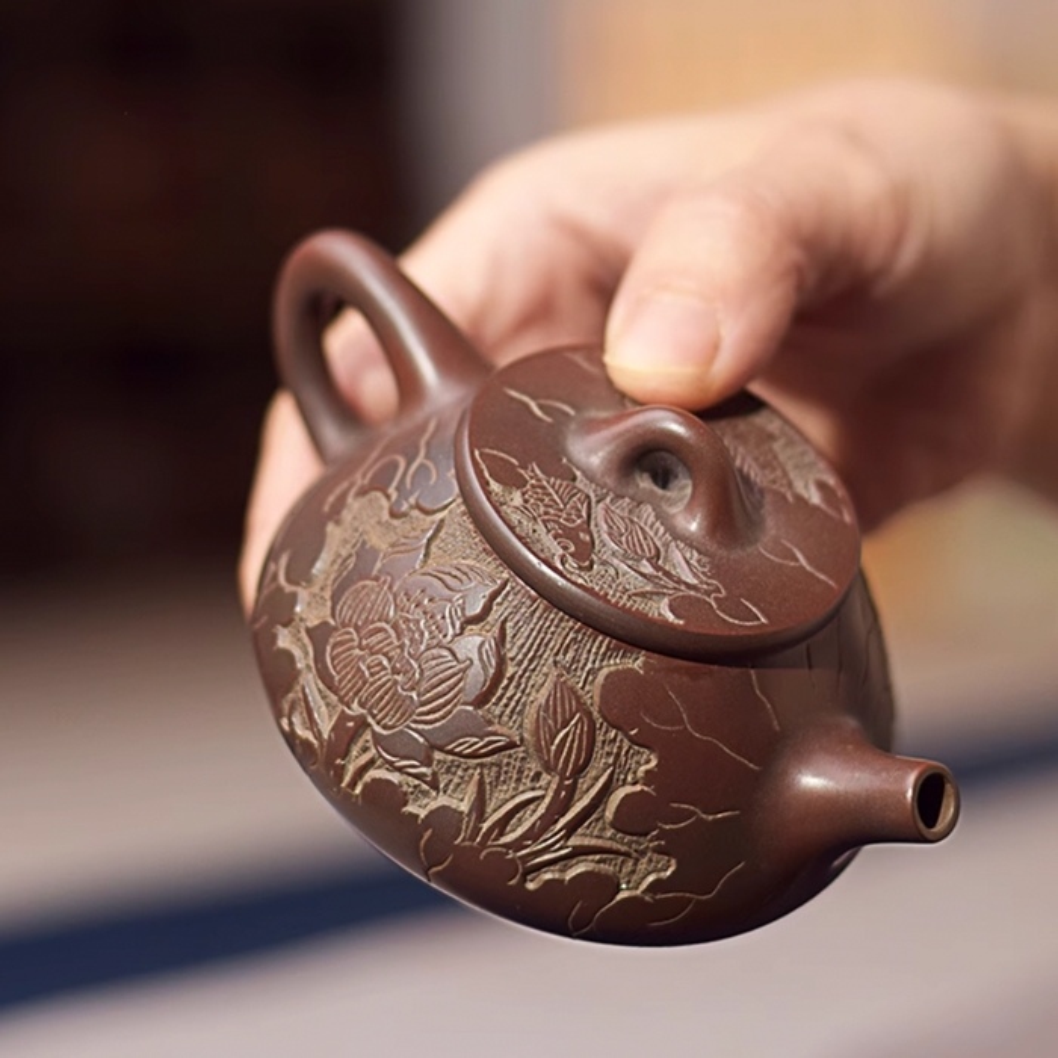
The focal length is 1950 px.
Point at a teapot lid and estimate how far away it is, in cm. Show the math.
Pixel: (655, 510)
Edge pixels: (458, 431), (845, 588)
Apparent span = √((845 − 458)² + (588 − 431)²) = 418 px
Physical span ≈ 5.6 cm
Depth = focal length × physical span ÷ apparent span = 1950 × 5.6 ÷ 418 = 26.1 cm
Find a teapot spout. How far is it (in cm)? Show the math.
Pixel: (856, 797)
Edge pixels: (768, 800), (959, 795)
Apparent span = √((959 − 768)² + (800 − 795)²) = 191 px
Physical span ≈ 2.5 cm
Depth = focal length × physical span ÷ apparent span = 1950 × 2.5 ÷ 191 = 25.5 cm
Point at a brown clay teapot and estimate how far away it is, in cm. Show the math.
Pixel: (573, 637)
Edge pixels: (277, 346), (839, 866)
Apparent span = √((839 − 277)² + (866 − 346)²) = 766 px
Physical span ≈ 10.2 cm
Depth = focal length × physical span ÷ apparent span = 1950 × 10.2 ÷ 766 = 26.0 cm
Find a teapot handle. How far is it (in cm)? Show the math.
Pixel: (392, 324)
Edge pixels: (286, 260), (437, 405)
Apparent span = √((437 − 286)² + (405 − 260)²) = 209 px
Physical span ≈ 3.2 cm
Depth = focal length × physical span ÷ apparent span = 1950 × 3.2 ÷ 209 = 29.9 cm
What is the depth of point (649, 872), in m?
0.258
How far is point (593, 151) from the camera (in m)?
0.413
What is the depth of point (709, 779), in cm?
25.6
